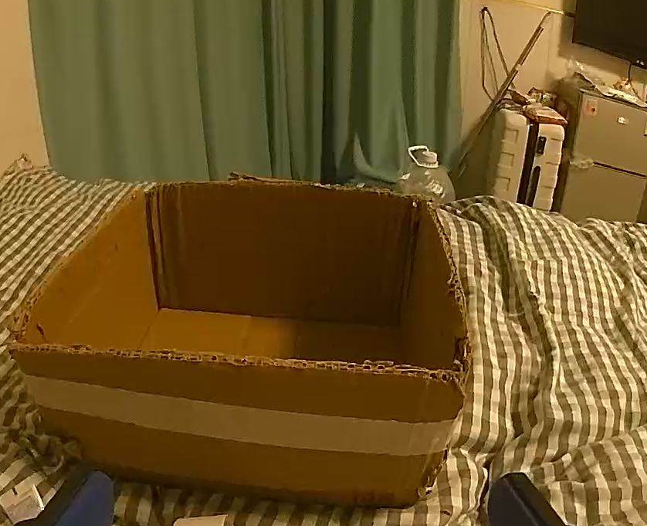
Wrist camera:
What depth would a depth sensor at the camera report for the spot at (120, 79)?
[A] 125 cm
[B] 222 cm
A
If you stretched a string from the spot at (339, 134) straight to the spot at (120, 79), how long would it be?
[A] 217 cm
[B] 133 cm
B
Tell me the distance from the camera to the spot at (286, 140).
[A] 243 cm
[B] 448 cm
A
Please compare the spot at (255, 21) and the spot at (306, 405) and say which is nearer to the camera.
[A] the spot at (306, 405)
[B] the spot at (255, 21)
A
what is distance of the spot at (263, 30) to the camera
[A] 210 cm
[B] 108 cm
A
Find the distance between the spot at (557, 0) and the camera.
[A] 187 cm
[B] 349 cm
A
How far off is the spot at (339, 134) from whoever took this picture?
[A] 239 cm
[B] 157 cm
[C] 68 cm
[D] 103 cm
A
